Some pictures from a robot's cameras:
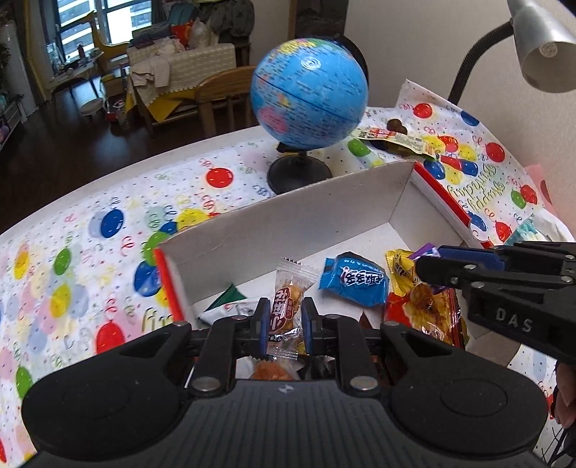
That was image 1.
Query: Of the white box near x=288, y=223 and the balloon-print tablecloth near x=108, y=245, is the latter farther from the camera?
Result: yep
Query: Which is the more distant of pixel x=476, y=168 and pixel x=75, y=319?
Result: pixel x=476, y=168
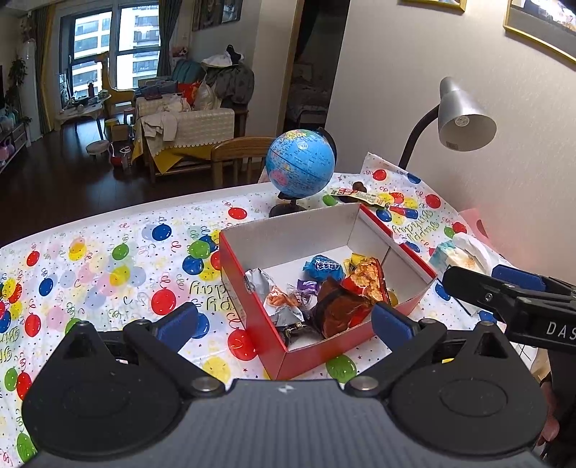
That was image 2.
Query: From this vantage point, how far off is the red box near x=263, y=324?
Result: around 29.9 cm
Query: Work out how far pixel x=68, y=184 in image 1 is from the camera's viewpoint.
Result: around 143.7 cm
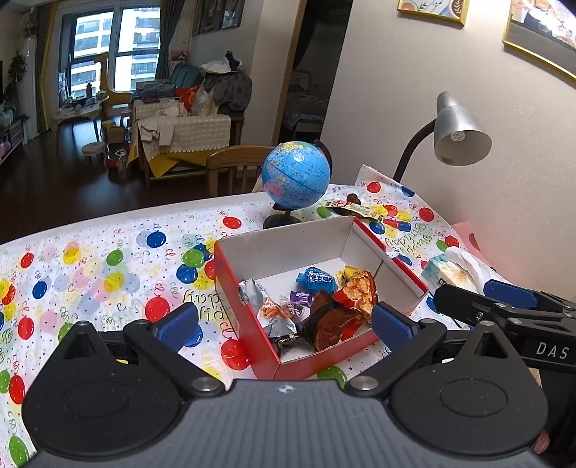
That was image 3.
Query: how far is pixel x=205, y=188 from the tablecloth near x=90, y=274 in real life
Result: around 177.5 cm
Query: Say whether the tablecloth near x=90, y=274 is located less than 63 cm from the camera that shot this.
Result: yep
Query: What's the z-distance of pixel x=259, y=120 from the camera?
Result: around 212.6 cm
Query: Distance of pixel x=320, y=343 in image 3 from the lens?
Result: around 36.0 cm
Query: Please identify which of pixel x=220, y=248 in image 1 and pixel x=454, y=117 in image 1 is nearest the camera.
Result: pixel x=220, y=248 in image 1
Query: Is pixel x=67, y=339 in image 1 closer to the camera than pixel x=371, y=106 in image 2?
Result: yep
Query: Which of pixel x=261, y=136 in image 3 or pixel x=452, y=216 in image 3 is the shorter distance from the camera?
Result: pixel x=452, y=216 in image 3
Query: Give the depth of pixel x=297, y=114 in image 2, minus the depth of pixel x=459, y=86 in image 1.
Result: 286.9 cm
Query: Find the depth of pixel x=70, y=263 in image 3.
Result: around 41.2 cm
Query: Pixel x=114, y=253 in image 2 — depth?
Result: around 45.6 cm
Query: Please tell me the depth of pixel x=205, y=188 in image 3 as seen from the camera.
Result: around 209.4 cm
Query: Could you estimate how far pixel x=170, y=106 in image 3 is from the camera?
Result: around 188.9 cm
